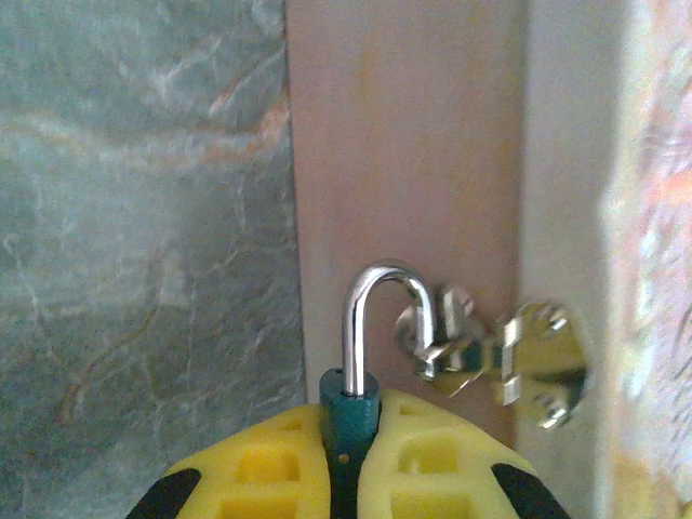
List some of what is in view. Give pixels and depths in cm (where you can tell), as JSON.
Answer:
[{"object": "grey marbled worktop", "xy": [141, 216], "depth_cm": 9.8}, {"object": "metal hasp", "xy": [520, 361]}, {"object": "padlock", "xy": [347, 406], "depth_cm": 7.7}, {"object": "silvery shackle", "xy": [356, 328], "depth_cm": 8.3}, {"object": "box", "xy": [400, 162]}]

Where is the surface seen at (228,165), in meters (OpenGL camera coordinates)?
(-0.030, 0.025, -0.112)

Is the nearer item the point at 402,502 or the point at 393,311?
the point at 402,502

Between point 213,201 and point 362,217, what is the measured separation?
39 millimetres

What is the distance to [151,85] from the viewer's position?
3.86 inches

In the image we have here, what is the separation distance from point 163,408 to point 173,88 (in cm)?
7.8

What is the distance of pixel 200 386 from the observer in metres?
0.111

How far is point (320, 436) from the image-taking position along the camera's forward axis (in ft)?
0.262

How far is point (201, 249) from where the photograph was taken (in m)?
0.109

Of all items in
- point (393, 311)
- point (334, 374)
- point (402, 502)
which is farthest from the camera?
point (393, 311)

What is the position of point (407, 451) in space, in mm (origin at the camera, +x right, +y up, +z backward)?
(12, -33, -74)

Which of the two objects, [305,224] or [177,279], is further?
[305,224]

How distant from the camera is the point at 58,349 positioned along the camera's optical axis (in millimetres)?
89

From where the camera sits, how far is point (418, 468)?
0.076m

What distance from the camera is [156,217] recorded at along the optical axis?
10.1 centimetres

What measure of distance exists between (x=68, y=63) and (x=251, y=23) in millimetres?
48

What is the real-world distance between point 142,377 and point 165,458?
0.075 ft

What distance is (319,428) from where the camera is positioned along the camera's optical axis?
8.2 cm
